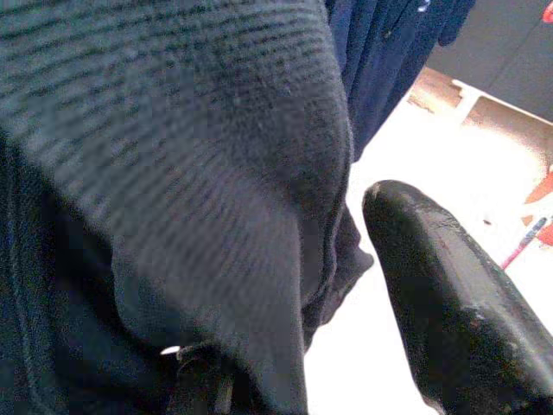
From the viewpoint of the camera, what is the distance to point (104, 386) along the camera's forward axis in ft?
0.303

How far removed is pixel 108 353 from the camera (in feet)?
0.300

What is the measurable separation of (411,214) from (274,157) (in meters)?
0.032

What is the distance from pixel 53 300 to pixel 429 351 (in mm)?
84

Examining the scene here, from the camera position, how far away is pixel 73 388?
3.50 inches

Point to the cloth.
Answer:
(174,173)

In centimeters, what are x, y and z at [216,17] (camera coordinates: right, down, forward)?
(-1.0, -3.0, 5.6)

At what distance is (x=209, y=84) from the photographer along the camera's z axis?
57mm

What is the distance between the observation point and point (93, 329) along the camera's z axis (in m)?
0.090

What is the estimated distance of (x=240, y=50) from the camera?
0.058 metres

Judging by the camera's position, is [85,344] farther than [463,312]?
Yes

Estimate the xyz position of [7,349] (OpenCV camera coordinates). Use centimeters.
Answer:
(-6.1, 3.3, 7.8)

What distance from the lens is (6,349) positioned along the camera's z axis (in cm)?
7.8

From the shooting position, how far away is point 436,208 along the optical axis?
0.078 metres

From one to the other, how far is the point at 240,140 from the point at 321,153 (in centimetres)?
2.0

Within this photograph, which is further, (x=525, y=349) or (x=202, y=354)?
(x=202, y=354)
